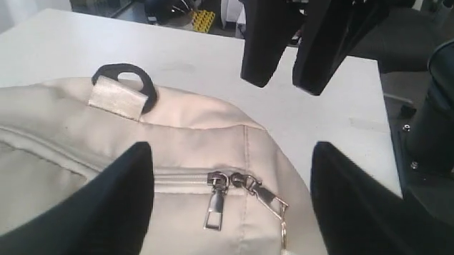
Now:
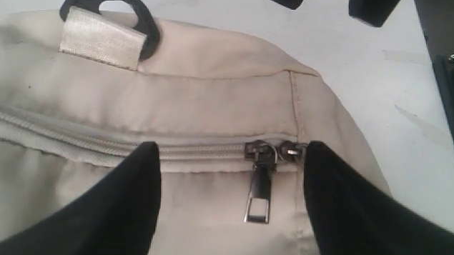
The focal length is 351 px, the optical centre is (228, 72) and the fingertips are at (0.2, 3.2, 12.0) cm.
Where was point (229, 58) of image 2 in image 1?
[204, 115]
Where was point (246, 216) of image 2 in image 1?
[205, 225]
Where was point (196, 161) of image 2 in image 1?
[174, 185]
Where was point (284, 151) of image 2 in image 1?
[233, 179]
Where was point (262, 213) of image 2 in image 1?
[216, 223]
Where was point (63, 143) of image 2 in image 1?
[85, 166]
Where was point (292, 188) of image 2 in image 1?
[238, 206]
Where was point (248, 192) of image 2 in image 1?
[207, 208]
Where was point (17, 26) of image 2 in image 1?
[62, 87]
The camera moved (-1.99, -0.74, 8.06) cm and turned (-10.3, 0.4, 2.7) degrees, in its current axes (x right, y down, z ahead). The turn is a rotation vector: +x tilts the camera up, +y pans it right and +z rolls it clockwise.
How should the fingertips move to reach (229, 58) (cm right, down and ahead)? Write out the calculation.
Same point in image 1: (204, 115)
Lens distortion: small
Corrected for the turn = (204, 115) rotated by (10.3, -0.4, -2.7) degrees = (202, 53)
Shift in x = 202 - 229 = -27 px
Pixels from centre = 202 - 228 = -26 px
Depth = (focal length * move right - pixels from centre * move ahead) / shift = (351 * (-1.99) - (-26) * 8.06) / (-27) = (-698.49 - (-209.56)) / (-27) = -488.93 / (-27) = 18.1 cm
Right of the camera = (x - centre x) * depth / focal length = (229 - 228) * 18.1 / 351 = 0.1 cm
Down from the camera = (y - centre y) * depth / focal length = (58 - 72) * 18.1 / 351 = -0.7 cm
Offset = (right, down, depth) - fingertips = (0.1, -0.7, 18.1) - (0.2, 3.2, 12.0) = (-0.1, -3.9, 6.1) cm
Between the fingers? no
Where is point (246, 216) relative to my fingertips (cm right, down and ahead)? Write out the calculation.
Same point in image 1: (205, 225)
Lens distortion: small
Corrected for the turn = (205, 225) rotated by (10.3, -0.4, -2.7) degrees = (209, 156)
Shift in y = 156 - 216 = -60 px
Pixels from centre = 156 - 72 = 84 px
Depth = (focal length * move down - pixels from centre * move ahead) / shift = (351 * (-0.74) - 84 * 8.06) / (-60) = (-259.74 - 677.04) / (-60) = -936.78 / (-60) = 15.6 cm
Right of the camera = (x - centre x) * depth / focal length = (246 - 228) * 15.6 / 351 = 0.8 cm
Down from the camera = (y - centre y) * depth / focal length = (216 - 72) * 15.6 / 351 = 6.4 cm
Offset = (right, down, depth) - fingertips = (0.8, 6.4, 15.6) - (0.2, 3.2, 12.0) = (0.6, 3.2, 3.6) cm
Between the fingers? no
